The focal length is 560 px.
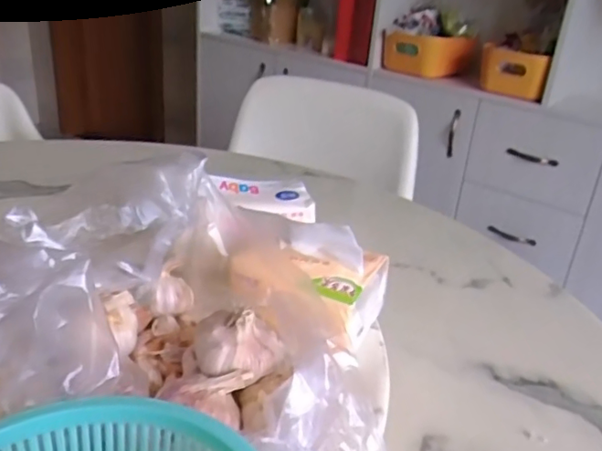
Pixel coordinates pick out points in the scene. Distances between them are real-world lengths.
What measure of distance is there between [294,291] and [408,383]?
6.41 inches

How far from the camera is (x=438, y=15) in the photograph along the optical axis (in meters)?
1.634

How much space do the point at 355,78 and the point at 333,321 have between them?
57.38 inches

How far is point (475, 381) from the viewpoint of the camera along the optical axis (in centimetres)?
53.1

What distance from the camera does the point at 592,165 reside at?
1446 mm

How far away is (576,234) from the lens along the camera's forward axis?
155.5 centimetres

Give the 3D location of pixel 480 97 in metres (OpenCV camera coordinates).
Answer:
(0.510, -0.366, 1.570)

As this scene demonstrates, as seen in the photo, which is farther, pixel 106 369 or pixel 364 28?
pixel 364 28

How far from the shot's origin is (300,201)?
0.595 meters

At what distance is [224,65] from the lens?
7.044 ft

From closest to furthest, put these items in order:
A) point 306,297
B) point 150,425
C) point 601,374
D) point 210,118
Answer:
point 150,425, point 306,297, point 601,374, point 210,118

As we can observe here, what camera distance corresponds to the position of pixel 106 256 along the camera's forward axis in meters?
0.440

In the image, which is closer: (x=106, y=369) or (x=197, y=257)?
(x=106, y=369)

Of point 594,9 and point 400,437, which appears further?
point 594,9

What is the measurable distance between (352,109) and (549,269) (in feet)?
2.762

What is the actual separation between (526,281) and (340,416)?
45.6cm

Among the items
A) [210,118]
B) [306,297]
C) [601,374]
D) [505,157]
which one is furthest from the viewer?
[210,118]

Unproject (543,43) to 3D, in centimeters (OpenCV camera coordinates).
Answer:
(68.9, -51.9, 155.8)

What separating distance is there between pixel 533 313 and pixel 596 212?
964 millimetres

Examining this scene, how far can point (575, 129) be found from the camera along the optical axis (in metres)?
1.454

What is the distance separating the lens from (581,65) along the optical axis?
1.418 m

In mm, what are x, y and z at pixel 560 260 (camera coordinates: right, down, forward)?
(767, 104, 1615)

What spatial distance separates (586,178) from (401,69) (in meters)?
0.618
